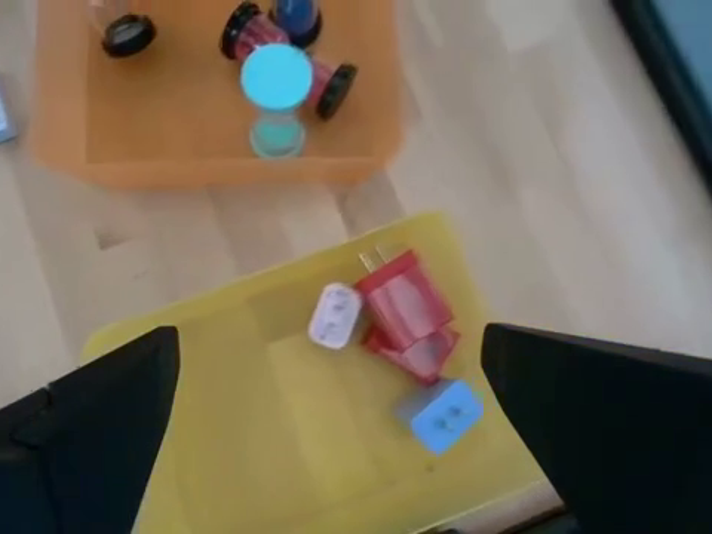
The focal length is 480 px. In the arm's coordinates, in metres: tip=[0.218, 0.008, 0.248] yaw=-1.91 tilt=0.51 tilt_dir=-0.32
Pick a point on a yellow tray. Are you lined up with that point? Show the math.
Yellow tray: pixel (249, 401)
Spot straight below the gripper: (308, 343)
Offset right in the picture ≈ -0.044 m
Offset up in the picture ≈ -0.042 m
Picture right, in the arm's axes = (cos(yaw), sin(yaw)) = (cos(-1.91), sin(-1.91)) = (-0.333, -0.943)
Picture up, in the arm's axes = (-sin(yaw), cos(yaw)) = (0.943, -0.333)
Move = offset right × picture right + offset up × picture up = -0.044 × (-0.333, -0.943) + (-0.042) × (0.943, -0.333) = (-0.025, 0.055) m
New position = tip + move = (0.218, 0.008) + (-0.025, 0.055) = (0.193, 0.063) m
Length of the move = √((-0.025)² + 0.055²) = 0.060 m
Lined up (within 0.02 m)? 0.060 ≥ 0.02, so no
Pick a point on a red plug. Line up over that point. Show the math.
Red plug: pixel (404, 310)
Spot straight below the gripper: (308, 343)
Offset right in the picture ≈ 0.062 m
Offset up in the picture ≈ 0.022 m
Picture right, in the arm's axes = (cos(yaw), sin(yaw)) = (cos(-1.91), sin(-1.91)) = (-0.333, -0.943)
Picture up, in the arm's axes = (-sin(yaw), cos(yaw)) = (0.943, -0.333)
Move = offset right × picture right + offset up × picture up = 0.062 × (-0.333, -0.943) + 0.022 × (0.943, -0.333) = (0.000, -0.066) m
New position = tip + move = (0.218, 0.008) + (0.000, -0.066) = (0.218, -0.058) m
Length of the move = √(0.000² + (-0.066)²) = 0.066 m
Lined up to begin with (within 0.02 m)? 0.066 ≥ 0.02, so no
